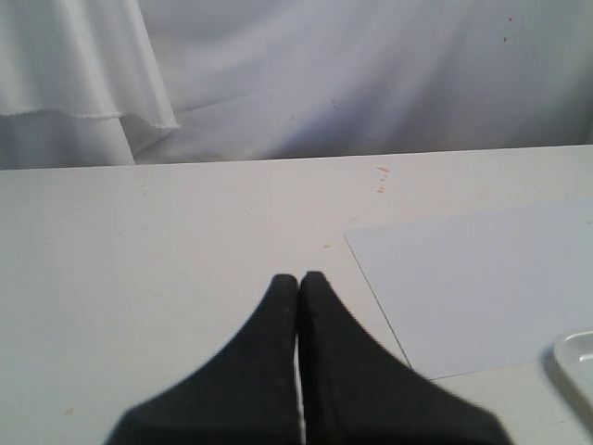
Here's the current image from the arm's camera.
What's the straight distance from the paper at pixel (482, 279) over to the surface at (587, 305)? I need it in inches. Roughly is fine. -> approximately 3 in
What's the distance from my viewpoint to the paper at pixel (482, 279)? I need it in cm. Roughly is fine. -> approximately 44 cm
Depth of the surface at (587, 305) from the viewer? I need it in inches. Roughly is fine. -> approximately 16 in
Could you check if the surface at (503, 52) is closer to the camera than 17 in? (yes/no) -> no
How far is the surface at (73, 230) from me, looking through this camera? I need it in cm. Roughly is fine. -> approximately 56 cm
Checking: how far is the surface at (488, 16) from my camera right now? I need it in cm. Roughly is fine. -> approximately 75 cm
